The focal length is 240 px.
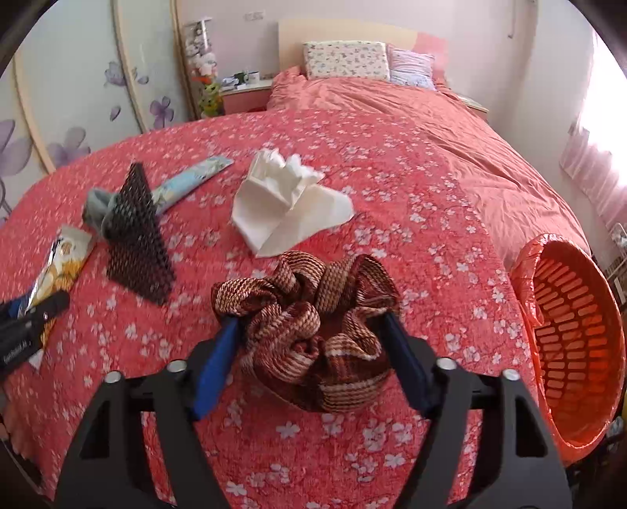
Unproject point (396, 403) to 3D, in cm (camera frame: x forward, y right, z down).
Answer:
(10.2, 4.2, 7.5)

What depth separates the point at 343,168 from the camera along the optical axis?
221 millimetres

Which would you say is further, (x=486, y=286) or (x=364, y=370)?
(x=486, y=286)

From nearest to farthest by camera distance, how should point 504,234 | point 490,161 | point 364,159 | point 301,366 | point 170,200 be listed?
point 301,366 → point 170,200 → point 364,159 → point 504,234 → point 490,161

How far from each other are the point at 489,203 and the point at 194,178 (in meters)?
0.730

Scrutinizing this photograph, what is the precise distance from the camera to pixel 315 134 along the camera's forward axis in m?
0.271

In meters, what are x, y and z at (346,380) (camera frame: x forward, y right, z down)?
(0.087, 0.013, 0.050)

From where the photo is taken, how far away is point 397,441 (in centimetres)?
8.8

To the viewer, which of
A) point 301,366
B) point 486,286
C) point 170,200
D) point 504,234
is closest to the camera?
point 301,366

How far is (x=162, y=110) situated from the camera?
4.129 ft

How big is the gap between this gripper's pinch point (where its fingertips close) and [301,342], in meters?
0.033

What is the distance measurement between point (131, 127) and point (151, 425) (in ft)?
5.304

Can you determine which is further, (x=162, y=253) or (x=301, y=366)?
(x=162, y=253)

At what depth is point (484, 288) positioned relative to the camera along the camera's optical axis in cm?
14.1

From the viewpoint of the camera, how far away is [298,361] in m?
0.090

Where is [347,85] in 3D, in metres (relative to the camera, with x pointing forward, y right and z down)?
(1.293, 0.226, -1.130)

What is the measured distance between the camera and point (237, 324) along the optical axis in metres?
0.105

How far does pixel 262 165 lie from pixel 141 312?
13.9 centimetres

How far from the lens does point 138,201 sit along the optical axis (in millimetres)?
147

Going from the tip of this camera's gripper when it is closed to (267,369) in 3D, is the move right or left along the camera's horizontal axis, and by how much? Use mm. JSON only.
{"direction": "left", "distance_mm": 20}

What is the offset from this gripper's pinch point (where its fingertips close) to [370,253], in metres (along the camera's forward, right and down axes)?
(0.030, 0.038, -0.038)

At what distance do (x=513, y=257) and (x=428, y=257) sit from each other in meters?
0.541

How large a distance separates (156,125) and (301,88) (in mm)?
1018

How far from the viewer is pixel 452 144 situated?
0.824 metres

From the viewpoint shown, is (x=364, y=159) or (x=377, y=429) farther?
(x=364, y=159)

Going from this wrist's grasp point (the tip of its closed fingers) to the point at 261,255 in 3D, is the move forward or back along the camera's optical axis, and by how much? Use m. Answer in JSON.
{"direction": "forward", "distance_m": 0.028}

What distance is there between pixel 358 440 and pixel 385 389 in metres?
0.031
